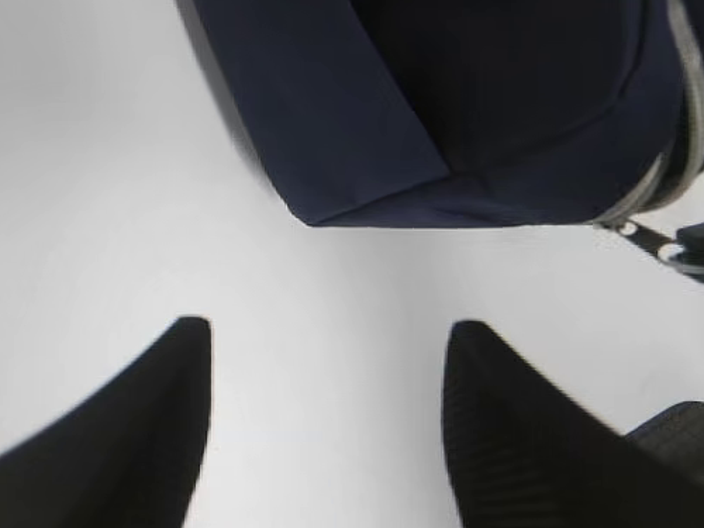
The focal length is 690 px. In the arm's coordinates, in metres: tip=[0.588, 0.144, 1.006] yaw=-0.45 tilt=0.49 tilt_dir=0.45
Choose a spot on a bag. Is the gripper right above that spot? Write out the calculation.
Bag: at (492, 59)
Going straight down, the gripper lands at: (180, 271)
Gap right in the image ~ 0.064 m
Gap up in the image ~ 0.073 m
Image right, in the arm's axes = (cos(yaw), sin(yaw)) = (cos(-0.45), sin(-0.45)) = (0.900, -0.435)
Image up, in the arm's axes = (-sin(yaw), cos(yaw)) = (0.435, 0.900)
Move = gap right * image right + gap up * image up = 0.064 * (0.900, -0.435) + 0.073 * (0.435, 0.900) = (0.089, 0.038) m
Goal = tip + move = (0.588, 0.144) + (0.089, 0.038) = (0.677, 0.182) m
Distance to move = sqrt(0.089**2 + 0.038**2) = 0.097 m
Lined up (within 0.02 m)? 0.097 >= 0.02, so no
